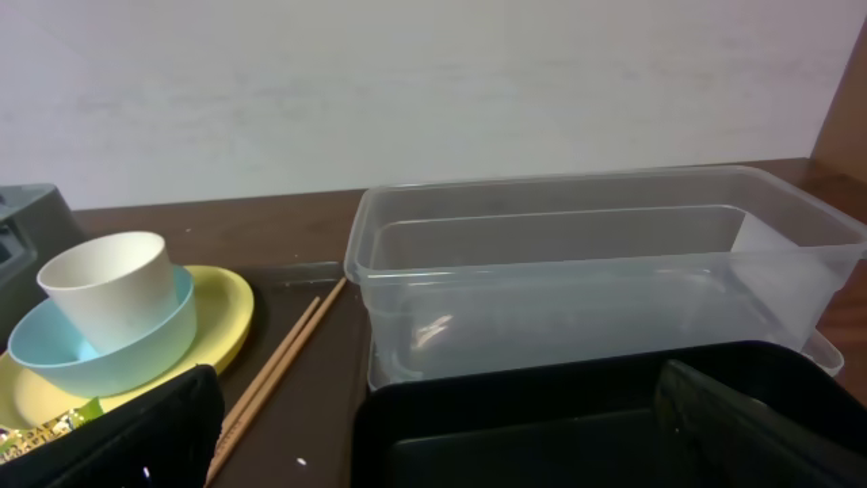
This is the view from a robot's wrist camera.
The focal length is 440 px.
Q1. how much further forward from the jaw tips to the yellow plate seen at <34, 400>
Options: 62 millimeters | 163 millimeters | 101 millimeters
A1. 163 millimeters

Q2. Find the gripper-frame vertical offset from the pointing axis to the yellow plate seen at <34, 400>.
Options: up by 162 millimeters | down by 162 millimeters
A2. down by 162 millimeters

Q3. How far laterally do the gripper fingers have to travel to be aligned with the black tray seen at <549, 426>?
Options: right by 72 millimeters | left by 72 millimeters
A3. right by 72 millimeters

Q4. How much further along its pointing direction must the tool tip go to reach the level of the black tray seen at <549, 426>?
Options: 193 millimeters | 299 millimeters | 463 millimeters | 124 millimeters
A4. 124 millimeters

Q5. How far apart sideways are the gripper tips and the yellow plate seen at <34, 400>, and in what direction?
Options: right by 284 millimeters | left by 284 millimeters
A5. left by 284 millimeters

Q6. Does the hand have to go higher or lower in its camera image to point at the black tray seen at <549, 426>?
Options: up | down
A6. down

